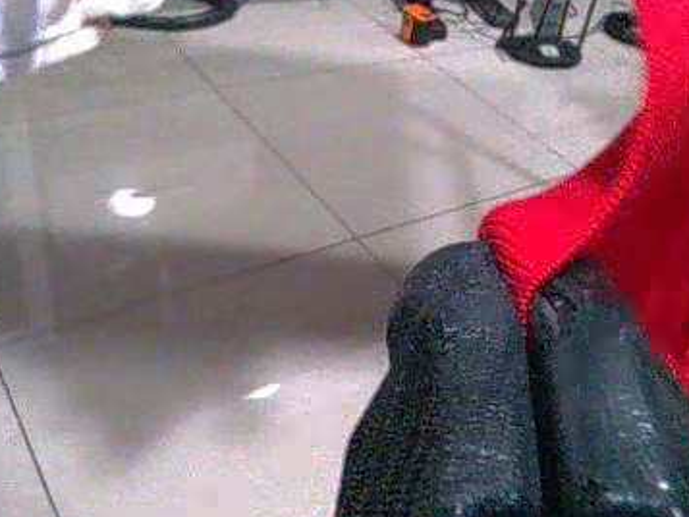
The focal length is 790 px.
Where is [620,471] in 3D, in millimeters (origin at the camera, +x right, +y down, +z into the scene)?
(21, 16, 57)

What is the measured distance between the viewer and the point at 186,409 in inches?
38.62

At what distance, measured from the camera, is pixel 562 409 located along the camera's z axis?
2.52 inches

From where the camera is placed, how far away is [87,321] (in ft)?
3.500

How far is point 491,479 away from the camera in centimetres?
5.7

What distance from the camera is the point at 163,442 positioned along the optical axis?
0.945 metres

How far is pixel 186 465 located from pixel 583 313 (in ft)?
2.984

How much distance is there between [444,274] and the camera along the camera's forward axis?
7.7 cm

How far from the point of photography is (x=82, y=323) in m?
1.063

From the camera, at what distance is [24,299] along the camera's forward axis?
1.083m

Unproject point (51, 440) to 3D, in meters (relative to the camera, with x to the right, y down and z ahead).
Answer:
(-0.330, 0.208, 0.933)

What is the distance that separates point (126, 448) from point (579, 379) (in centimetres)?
93.5

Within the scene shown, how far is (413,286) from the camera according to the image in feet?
0.257

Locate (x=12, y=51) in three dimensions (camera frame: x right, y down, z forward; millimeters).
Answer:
(-192, -121, 473)
